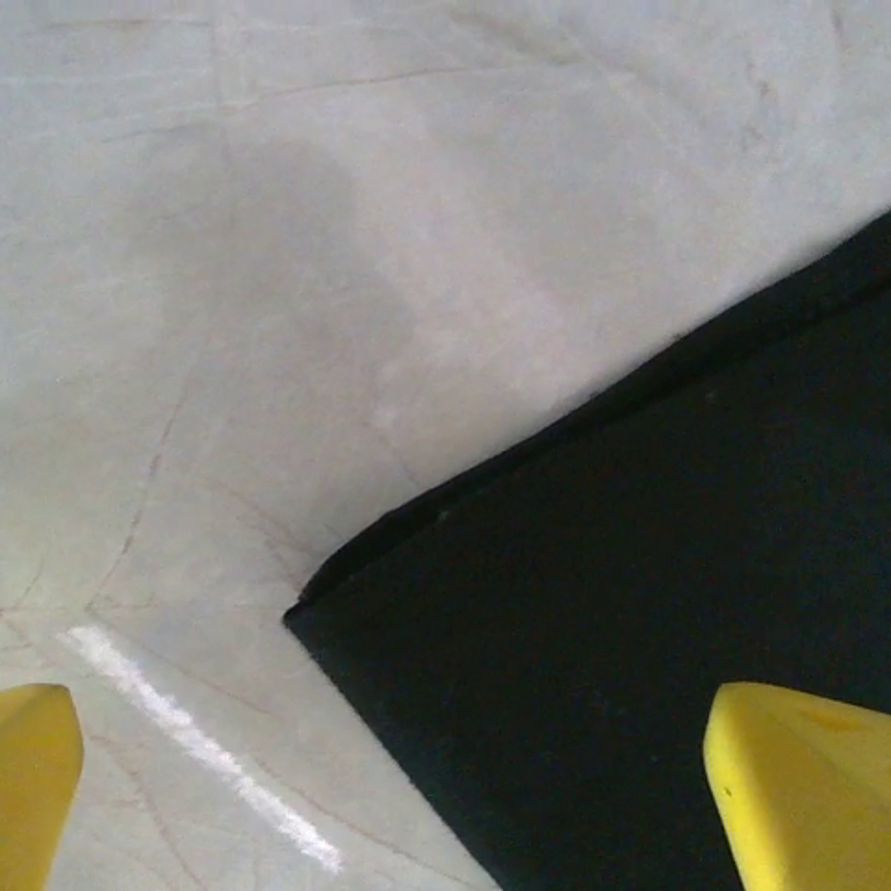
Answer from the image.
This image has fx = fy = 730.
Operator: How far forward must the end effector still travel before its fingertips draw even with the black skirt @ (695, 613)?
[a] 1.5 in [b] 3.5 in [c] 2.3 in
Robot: a
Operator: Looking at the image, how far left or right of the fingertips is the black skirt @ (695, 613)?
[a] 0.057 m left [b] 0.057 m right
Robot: b
